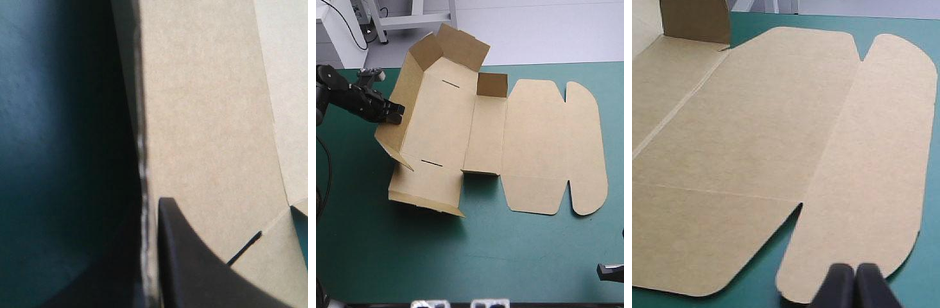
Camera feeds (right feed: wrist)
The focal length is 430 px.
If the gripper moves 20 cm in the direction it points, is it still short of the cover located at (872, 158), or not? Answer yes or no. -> yes
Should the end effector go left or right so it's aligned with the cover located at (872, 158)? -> right
